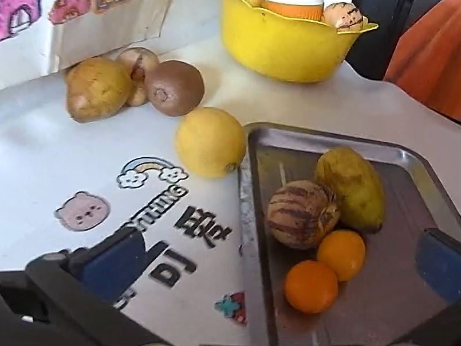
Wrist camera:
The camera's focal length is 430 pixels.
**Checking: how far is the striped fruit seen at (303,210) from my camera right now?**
27.5 centimeters

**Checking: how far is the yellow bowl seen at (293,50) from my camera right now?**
49.1 centimeters

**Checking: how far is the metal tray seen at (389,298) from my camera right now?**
27.6 centimeters

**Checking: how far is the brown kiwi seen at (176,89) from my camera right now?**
38.0 centimeters

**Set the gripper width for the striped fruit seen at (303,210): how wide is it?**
4.9 centimeters

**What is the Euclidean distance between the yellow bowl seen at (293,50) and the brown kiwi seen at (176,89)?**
16.6 centimeters

